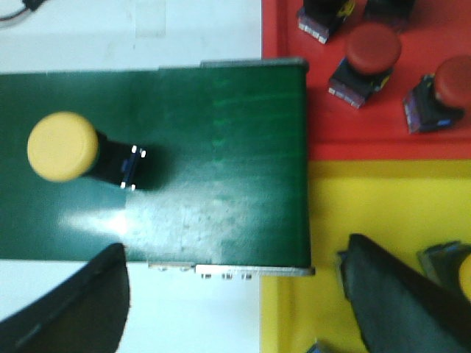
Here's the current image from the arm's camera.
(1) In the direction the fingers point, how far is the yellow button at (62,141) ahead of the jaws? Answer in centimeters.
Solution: 9.1 cm
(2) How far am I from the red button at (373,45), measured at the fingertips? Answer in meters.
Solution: 0.202 m
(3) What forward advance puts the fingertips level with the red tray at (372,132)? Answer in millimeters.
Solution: 208 mm
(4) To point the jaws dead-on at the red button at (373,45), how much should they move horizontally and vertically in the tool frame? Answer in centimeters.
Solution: 9.3 cm to the right and 6.1 cm up
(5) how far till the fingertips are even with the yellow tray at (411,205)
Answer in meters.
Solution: 0.177 m
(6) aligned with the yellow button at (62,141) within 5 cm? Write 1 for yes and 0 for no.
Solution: 0
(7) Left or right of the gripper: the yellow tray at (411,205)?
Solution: right
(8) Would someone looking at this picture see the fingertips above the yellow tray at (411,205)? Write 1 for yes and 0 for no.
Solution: 0
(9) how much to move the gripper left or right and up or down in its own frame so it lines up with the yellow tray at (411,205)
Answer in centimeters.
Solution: 14.3 cm to the right and 6.5 cm down
